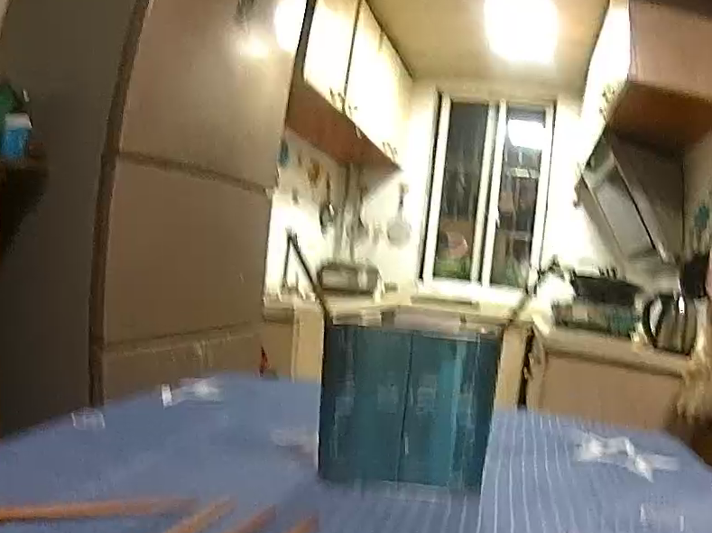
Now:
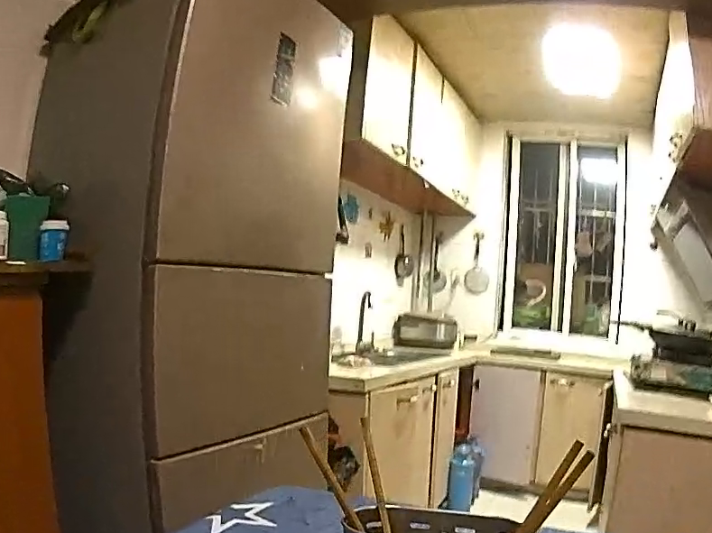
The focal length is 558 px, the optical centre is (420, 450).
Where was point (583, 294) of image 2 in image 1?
[504, 249]
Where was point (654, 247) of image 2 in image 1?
[577, 205]
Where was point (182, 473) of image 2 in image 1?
[125, 368]
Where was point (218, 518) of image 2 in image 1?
[168, 389]
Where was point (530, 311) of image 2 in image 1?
[450, 264]
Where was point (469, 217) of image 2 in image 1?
[396, 170]
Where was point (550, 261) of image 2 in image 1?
[473, 216]
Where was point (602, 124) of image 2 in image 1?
[533, 86]
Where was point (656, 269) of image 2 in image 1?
[578, 225]
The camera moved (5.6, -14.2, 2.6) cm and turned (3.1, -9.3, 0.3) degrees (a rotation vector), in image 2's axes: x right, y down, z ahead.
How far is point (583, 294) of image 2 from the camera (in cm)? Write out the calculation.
Same point in image 1: (504, 249)
Lens distortion: too large to triangulate
Depth ~ 342.2 cm
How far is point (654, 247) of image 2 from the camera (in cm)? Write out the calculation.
Same point in image 1: (577, 205)
Lens distortion: too large to triangulate
Depth ~ 306.0 cm
